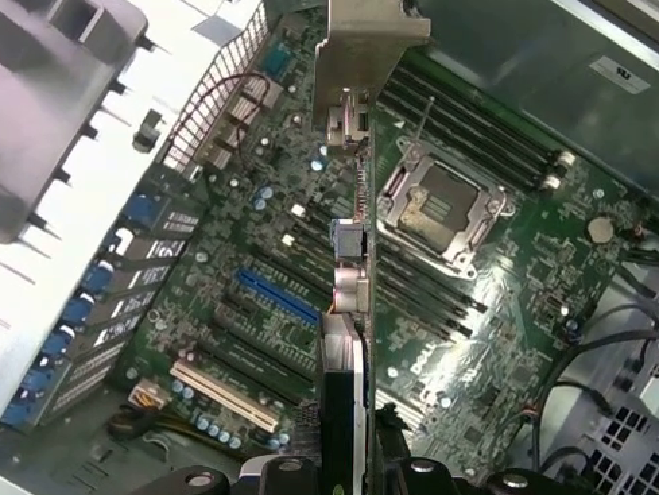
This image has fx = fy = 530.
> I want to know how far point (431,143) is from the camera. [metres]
0.395 m
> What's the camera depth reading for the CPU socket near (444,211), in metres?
0.394 m
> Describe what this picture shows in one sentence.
A gripper holds a circuit board with a metal bracket edge-on above the open inside of a desktop computer, where a green motherboard is visible.
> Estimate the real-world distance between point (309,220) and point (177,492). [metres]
0.299 m
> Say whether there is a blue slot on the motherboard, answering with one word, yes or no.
Yes
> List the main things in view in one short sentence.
In view are a green motherboard, a CPU socket, memory slots, expansion slots, black cables, a metal case and a circuit board held by a gripper.
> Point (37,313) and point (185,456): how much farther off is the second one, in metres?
0.119 m
